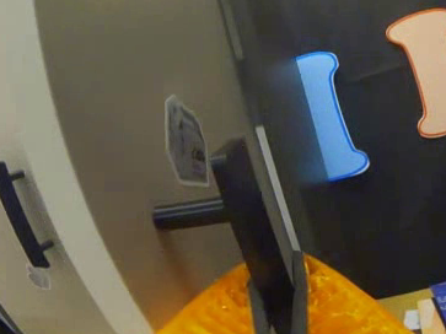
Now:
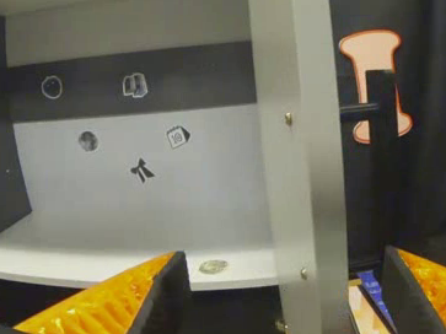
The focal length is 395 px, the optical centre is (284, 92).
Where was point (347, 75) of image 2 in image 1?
[399, 65]
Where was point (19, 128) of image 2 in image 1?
hidden
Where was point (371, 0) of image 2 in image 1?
out of view
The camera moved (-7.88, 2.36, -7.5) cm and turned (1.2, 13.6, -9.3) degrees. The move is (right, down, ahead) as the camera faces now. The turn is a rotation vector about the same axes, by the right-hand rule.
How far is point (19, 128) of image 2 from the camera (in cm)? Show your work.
Match in image 1: hidden, so can't triangulate
Estimated depth ≈ 50.9 cm
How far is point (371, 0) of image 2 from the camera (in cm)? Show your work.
Match in image 1: out of view, so can't triangulate
Estimated depth ≈ 89.2 cm
